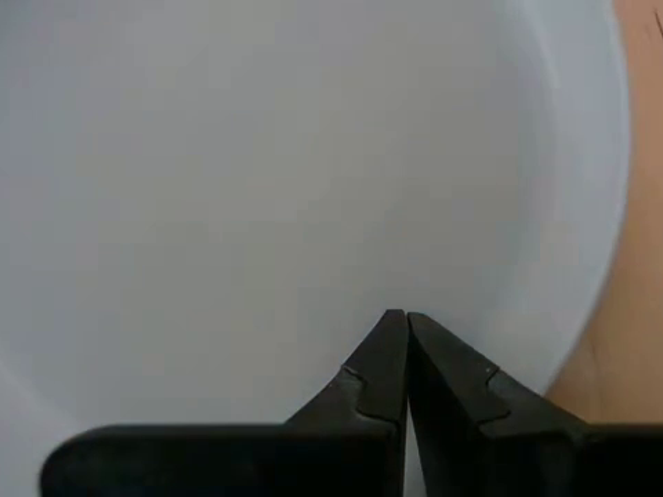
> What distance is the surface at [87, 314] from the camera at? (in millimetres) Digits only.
148
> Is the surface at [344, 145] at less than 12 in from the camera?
yes
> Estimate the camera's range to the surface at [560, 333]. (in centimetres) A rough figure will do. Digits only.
8
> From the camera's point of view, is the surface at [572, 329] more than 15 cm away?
no
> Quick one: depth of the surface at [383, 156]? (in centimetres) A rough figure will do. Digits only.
12
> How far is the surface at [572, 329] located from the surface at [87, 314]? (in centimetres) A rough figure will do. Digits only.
14
